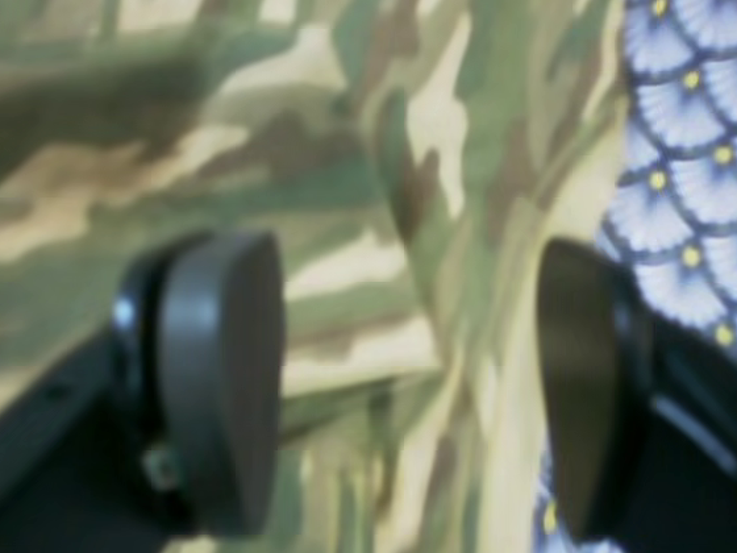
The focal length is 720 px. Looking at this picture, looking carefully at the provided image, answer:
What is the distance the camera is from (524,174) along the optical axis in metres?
0.225

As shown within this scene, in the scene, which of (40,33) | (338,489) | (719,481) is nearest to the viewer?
(719,481)

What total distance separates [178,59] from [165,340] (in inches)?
6.26

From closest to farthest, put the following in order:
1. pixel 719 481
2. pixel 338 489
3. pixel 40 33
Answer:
pixel 719 481 < pixel 338 489 < pixel 40 33

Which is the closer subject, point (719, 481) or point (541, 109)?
point (719, 481)

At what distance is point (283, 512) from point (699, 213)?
0.164 metres

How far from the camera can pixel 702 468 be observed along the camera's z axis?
0.235ft

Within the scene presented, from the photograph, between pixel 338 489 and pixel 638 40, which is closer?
pixel 338 489

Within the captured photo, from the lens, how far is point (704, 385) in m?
0.077

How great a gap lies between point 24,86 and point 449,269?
132 millimetres

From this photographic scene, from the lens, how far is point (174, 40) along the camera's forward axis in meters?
0.224

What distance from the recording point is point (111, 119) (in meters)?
0.215

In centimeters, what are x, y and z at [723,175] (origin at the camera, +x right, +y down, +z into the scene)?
(11.9, -3.4, 24.0)

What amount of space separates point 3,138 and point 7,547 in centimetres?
17.1

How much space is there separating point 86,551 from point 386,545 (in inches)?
5.19

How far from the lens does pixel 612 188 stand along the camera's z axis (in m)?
0.226

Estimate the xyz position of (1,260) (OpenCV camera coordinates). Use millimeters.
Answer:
(-99, -4, 201)

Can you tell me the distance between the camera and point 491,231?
222 mm

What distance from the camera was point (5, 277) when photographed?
0.200 meters

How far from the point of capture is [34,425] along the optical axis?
7.6cm

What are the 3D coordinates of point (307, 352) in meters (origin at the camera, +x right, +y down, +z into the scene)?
(-0.017, 0.021, 0.198)

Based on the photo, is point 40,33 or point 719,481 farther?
point 40,33

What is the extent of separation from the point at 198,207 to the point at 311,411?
0.068 metres
